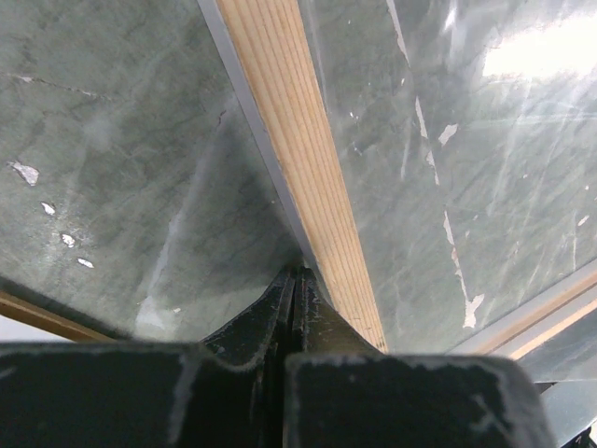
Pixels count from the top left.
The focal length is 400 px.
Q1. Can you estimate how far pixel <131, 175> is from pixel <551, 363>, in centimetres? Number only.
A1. 38

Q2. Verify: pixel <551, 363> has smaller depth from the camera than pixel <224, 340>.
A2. no

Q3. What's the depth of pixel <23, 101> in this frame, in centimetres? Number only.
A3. 9

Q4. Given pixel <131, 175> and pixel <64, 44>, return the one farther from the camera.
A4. pixel <131, 175>

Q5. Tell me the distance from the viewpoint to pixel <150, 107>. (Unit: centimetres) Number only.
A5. 10

